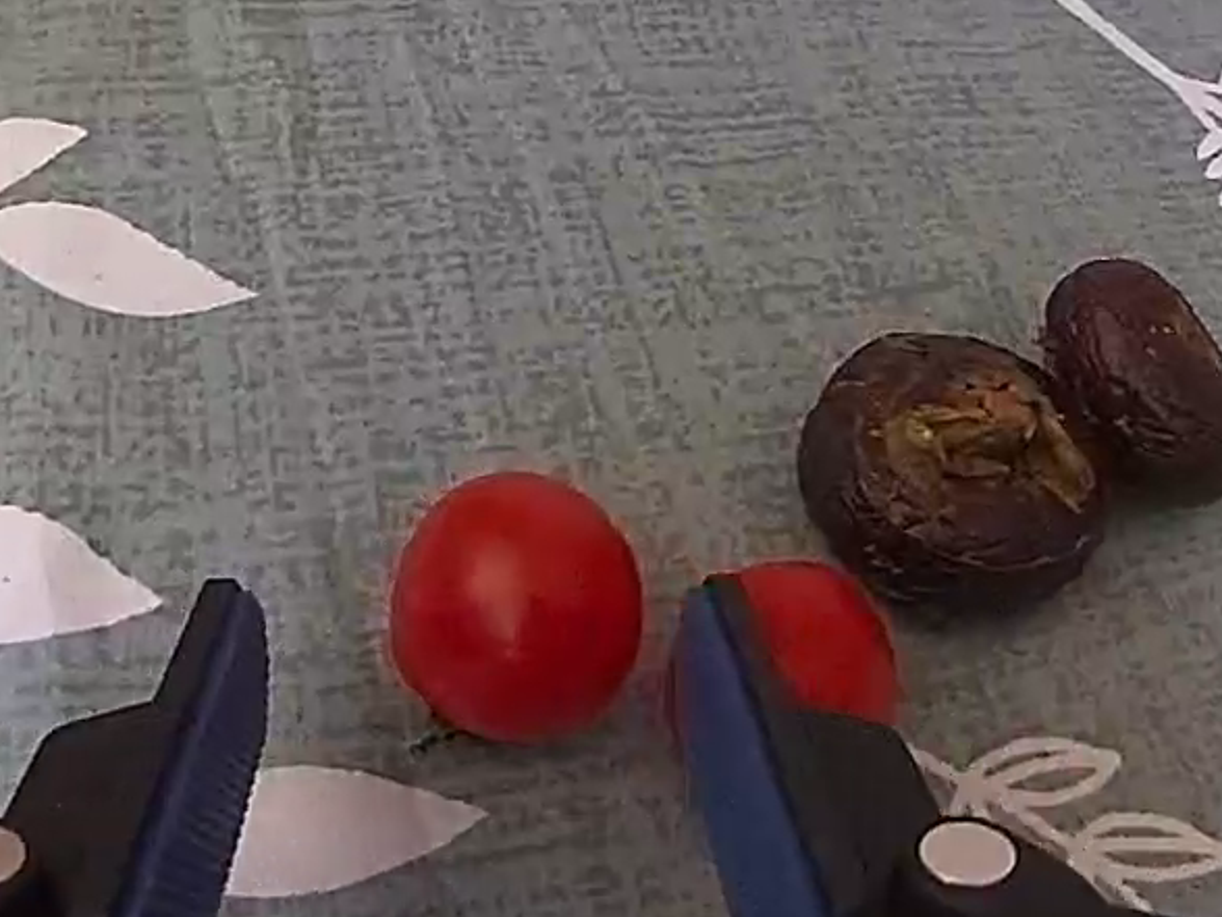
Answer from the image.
**If the column index for the small red tomato near (512, 587) were accidentally copied from the brown round fruit near (940, 466), would it be too large or too small, with columns numbered left to right?**
too large

**If a spotlight crossed the photo starting at the right edge, would it light the brown round fruit near (940, 466) after or before lighting the centre?**
before

